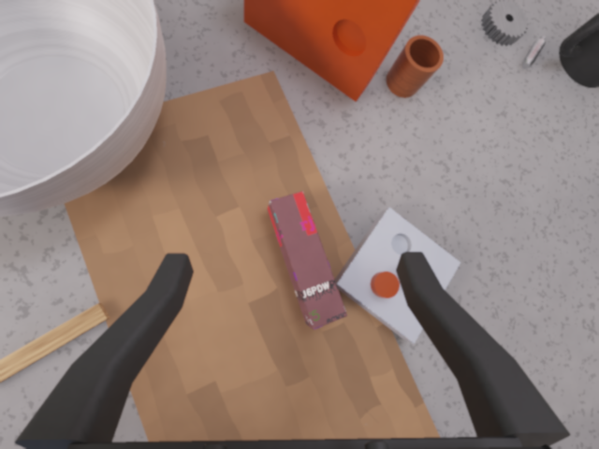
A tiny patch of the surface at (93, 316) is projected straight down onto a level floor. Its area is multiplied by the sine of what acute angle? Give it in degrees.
90 deg.
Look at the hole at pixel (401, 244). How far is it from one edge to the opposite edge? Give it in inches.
0.7 inches.
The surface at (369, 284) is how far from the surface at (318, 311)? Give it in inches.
2.1 inches.
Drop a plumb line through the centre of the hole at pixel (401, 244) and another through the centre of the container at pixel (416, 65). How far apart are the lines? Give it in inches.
6.8 inches.
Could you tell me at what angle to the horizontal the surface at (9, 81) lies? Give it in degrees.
0 deg.
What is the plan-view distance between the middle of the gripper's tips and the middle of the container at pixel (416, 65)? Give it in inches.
9.3 inches.
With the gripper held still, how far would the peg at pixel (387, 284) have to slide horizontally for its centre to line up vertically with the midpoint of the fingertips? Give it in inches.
3.6 inches.
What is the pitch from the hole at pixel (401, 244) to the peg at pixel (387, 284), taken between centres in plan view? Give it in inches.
1.6 inches.
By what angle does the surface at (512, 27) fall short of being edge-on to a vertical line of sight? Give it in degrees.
90 deg.
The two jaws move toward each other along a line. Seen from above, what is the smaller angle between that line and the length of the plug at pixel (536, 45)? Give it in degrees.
54 deg.
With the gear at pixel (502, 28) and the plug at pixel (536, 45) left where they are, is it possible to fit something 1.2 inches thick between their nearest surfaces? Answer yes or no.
No.
